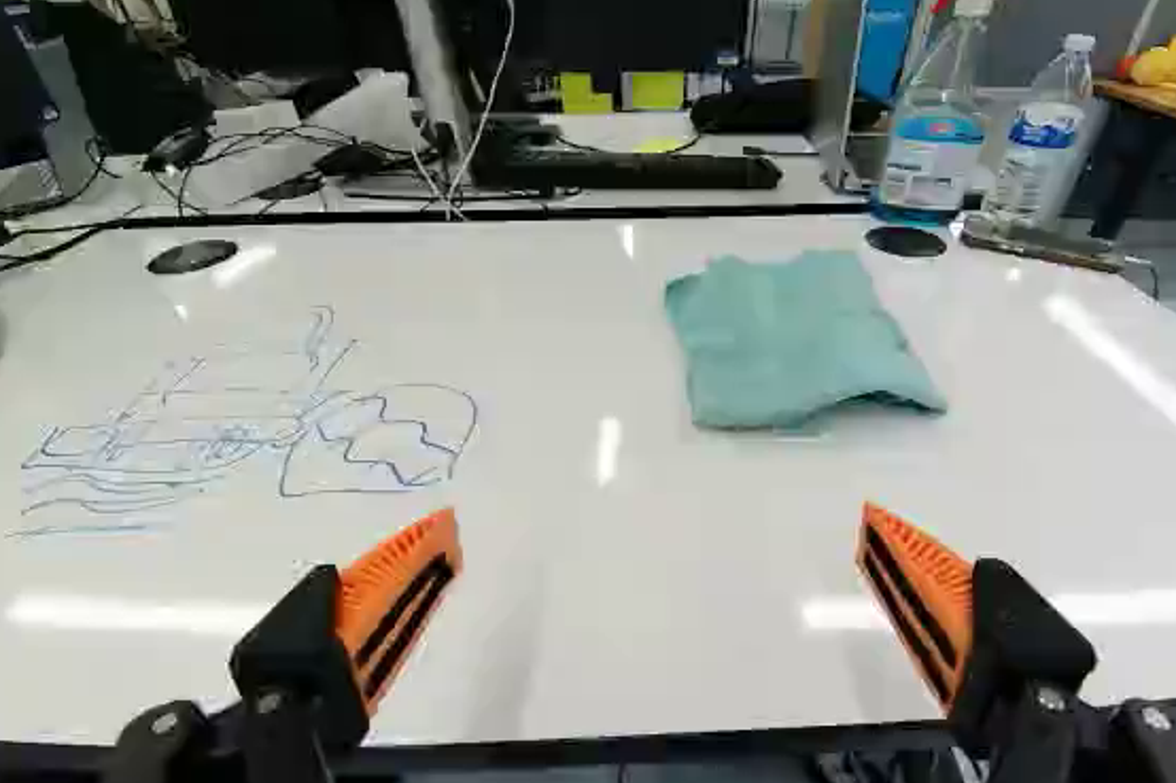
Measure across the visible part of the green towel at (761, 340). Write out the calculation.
True span ≈ 18.1 cm
Endpoints: (681, 349), (901, 326)
Span in the image = √((901 − 681)² + (349 − 326)²) = 221 px
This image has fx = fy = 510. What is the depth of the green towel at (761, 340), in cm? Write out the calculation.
Depth = focal length × true span ÷ span in the image = 510 × 18.1 ÷ 221 = 41.8 cm
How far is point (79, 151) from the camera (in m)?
0.799
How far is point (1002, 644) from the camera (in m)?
0.107
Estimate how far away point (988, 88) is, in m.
1.601
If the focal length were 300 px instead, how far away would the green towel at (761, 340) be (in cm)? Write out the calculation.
Depth = focal length × true span ÷ span in the image = 300 × 18.1 ÷ 221 = 24.6 cm
